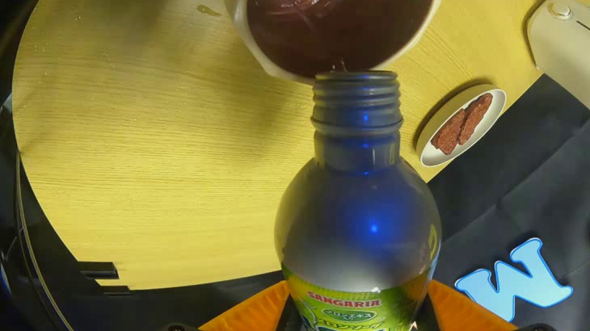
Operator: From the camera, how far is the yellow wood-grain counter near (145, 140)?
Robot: 22.4 cm.
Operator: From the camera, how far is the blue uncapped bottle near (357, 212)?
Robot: 7.4 cm.
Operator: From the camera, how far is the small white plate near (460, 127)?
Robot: 38.7 cm.
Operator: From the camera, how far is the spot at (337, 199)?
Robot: 7.7 cm.
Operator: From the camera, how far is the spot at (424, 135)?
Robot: 36.6 cm.
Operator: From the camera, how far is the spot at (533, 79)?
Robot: 35.9 cm.
